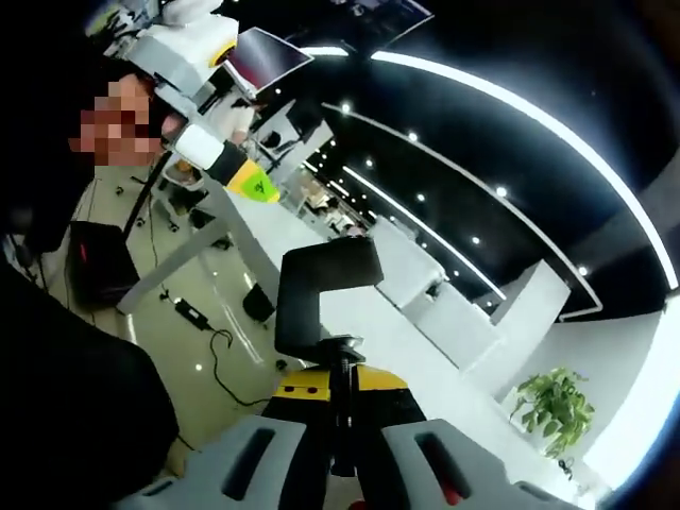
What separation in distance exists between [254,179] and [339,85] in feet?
14.574

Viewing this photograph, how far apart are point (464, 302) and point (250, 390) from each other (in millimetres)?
1093

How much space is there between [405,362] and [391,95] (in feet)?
12.101

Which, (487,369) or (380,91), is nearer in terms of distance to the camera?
(487,369)

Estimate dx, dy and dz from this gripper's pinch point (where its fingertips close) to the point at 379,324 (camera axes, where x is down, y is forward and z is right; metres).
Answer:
(0.059, 0.228, 0.039)

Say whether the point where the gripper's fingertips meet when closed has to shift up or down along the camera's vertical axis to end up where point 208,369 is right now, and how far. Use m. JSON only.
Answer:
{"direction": "down", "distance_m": 0.462}

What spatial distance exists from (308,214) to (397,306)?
2695 millimetres

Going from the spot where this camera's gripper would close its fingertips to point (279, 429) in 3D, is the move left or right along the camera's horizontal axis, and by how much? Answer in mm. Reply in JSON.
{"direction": "left", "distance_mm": 33}

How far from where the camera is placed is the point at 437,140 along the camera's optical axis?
294.0 centimetres

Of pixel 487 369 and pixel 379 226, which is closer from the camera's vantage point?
pixel 379 226

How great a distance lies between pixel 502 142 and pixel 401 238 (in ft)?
7.445

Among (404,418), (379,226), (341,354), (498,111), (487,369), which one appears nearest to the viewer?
(404,418)

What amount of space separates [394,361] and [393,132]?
384.1 cm

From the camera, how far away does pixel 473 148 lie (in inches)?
97.52

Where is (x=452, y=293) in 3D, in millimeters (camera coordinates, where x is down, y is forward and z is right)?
(167, 897, 447)

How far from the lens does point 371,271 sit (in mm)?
119

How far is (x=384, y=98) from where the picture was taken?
9.677ft

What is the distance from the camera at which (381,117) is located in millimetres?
3414

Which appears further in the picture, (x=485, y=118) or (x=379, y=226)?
(x=485, y=118)

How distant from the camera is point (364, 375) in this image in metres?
0.090

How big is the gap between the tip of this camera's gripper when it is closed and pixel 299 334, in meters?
0.046

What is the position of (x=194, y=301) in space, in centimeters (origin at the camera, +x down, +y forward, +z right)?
(25.8, 102.5, -86.9)

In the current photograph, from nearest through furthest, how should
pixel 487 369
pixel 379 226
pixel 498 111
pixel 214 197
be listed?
pixel 214 197, pixel 379 226, pixel 498 111, pixel 487 369

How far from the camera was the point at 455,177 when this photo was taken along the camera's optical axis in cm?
342.5

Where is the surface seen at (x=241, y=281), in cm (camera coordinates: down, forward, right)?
(21.2, 170.0, -89.2)

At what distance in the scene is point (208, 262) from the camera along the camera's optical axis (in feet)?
4.791

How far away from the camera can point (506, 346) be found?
221.6 centimetres
